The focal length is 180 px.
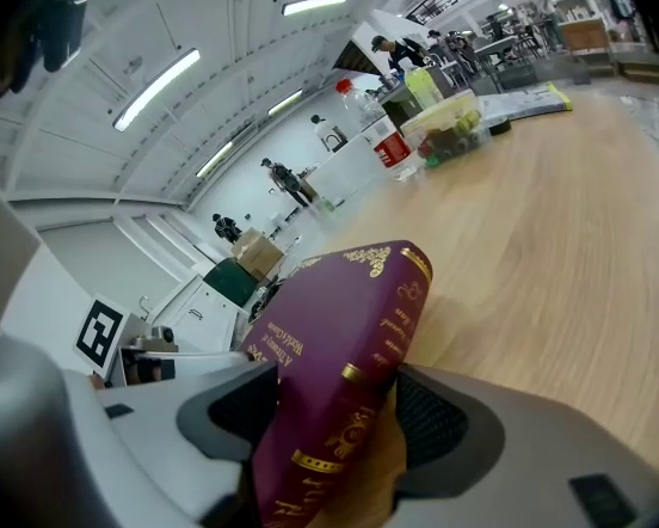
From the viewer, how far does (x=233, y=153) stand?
4362 millimetres

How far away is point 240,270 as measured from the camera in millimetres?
2443

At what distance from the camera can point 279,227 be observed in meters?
5.440

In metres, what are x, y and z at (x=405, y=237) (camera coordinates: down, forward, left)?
(-0.034, 0.212, -0.094)

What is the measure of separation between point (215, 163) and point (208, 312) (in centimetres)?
455.8

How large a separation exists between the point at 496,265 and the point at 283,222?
5679 millimetres

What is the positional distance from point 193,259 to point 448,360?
13.220ft

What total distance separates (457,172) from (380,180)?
2.030 m

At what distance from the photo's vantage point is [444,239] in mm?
162

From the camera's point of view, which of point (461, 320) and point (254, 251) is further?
point (254, 251)

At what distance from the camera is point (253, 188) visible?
16.358 feet

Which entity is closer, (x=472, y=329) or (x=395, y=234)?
(x=472, y=329)

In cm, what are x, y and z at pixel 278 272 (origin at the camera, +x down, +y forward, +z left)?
(11.3, 229.9, 66.2)

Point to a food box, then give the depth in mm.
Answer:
(435, 124), 235 mm

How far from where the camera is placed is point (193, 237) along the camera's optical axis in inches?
145.05

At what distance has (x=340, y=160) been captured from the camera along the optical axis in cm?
219.6

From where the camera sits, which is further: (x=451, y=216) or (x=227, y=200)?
(x=227, y=200)

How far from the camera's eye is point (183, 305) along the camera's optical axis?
3.996ft
